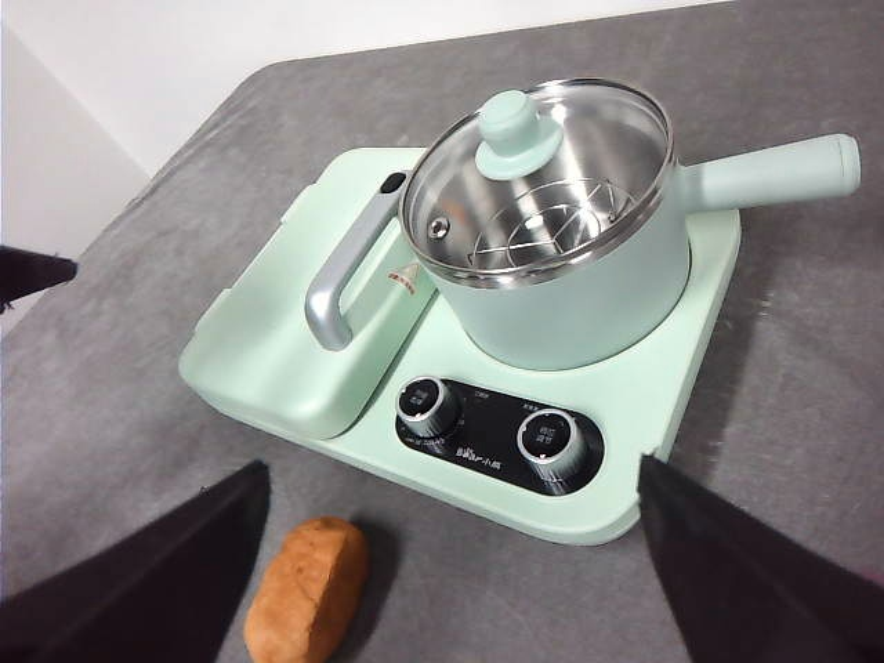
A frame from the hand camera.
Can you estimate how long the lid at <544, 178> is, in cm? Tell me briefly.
It comes to about 15.4 centimetres.
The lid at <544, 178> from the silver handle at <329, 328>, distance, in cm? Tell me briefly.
Looks like 16.2 centimetres.
